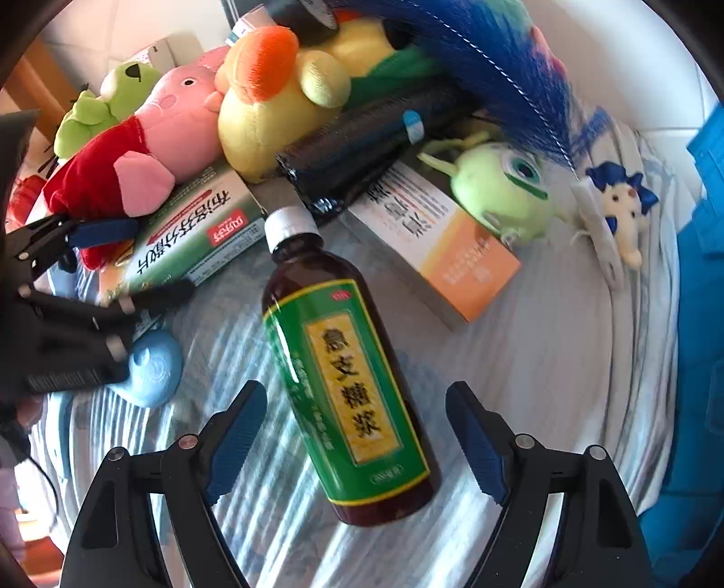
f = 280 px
Input: Depth reading at the point at x=425, y=342?
Options: 0.04 m | 0.02 m | 0.07 m | 0.15 m
Output: 0.15 m
Input: Depth reading at the point at x=204, y=315?
Options: 0.17 m | 0.08 m
Output: 0.17 m
Input: Depth reading at the point at x=360, y=531?
Options: 0.12 m | 0.22 m
Output: 0.12 m
Input: Depth reading at the point at x=143, y=414?
Options: 0.09 m | 0.15 m
Output: 0.15 m
Input: Depth reading at the point at x=499, y=346?
Options: 0.21 m | 0.15 m
Output: 0.15 m
Input: Depth reading at the point at x=341, y=291?
Options: 0.26 m | 0.17 m | 0.07 m | 0.11 m
Output: 0.11 m
Input: Report the depth value at the point at x=558, y=441.
Options: 0.03 m | 0.06 m | 0.12 m | 0.23 m
Output: 0.12 m
